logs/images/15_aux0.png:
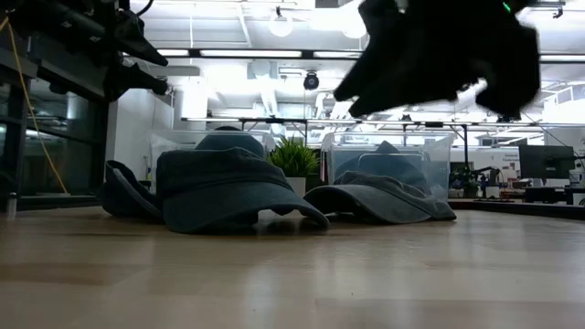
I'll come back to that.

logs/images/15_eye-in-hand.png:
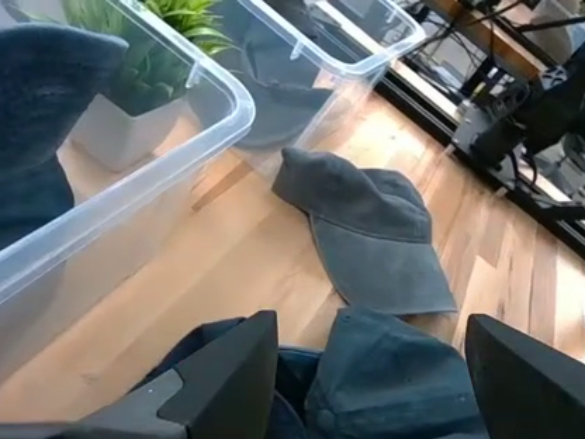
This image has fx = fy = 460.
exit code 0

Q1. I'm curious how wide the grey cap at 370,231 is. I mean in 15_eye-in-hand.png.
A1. around 179 millimeters

